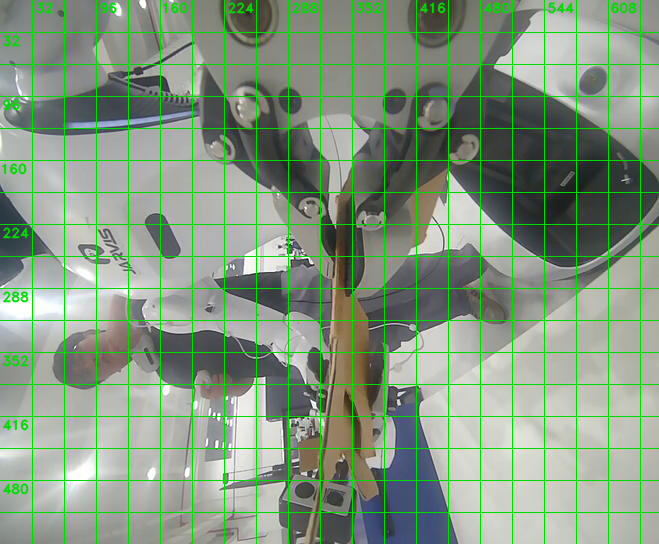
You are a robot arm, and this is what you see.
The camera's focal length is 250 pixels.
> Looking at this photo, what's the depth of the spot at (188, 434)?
6.139 meters.
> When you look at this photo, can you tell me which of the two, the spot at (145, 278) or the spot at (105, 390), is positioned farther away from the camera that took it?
The spot at (105, 390).
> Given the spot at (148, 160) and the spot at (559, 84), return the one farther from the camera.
The spot at (559, 84).
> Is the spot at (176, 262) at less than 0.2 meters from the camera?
No.
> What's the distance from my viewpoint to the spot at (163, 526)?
4.964 meters.
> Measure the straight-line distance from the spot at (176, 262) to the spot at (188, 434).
8.055 meters.
